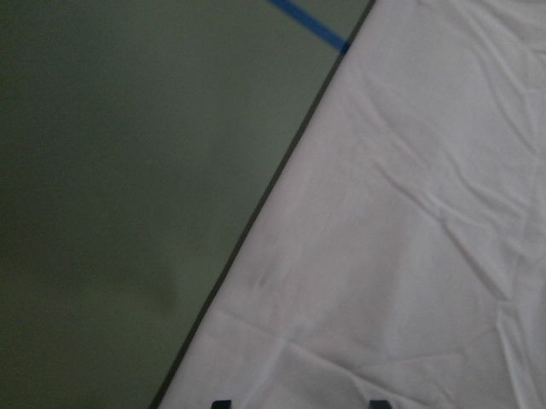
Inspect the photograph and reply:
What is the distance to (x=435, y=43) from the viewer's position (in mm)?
280

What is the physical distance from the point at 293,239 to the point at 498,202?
155mm

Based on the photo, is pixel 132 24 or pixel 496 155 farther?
pixel 496 155

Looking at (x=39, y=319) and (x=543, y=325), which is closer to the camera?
(x=39, y=319)

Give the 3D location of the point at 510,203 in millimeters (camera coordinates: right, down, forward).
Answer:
(169, -3, 283)

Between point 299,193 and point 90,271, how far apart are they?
123 millimetres

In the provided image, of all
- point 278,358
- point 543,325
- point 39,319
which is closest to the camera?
point 39,319

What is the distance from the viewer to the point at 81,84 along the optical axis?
21.4cm

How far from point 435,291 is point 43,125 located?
252 millimetres

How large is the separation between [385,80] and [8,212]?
0.772 ft

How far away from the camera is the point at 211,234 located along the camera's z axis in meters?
0.225

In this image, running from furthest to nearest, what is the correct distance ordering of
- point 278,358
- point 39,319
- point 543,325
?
point 543,325 > point 278,358 > point 39,319

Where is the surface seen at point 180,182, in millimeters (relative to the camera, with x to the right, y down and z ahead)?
(-52, -14, 223)

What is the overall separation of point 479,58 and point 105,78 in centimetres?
25.6

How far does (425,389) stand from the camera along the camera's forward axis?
250 mm

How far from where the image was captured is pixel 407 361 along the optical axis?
0.248 m

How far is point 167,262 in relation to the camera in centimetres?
21.7

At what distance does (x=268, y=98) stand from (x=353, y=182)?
75 mm

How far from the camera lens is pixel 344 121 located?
0.254 meters

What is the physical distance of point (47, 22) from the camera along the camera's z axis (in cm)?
21.3

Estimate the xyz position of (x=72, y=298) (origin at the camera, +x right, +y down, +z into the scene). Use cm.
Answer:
(-10.3, 4.7, 20.3)

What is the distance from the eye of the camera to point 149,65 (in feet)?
0.739

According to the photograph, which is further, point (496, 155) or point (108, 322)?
point (496, 155)
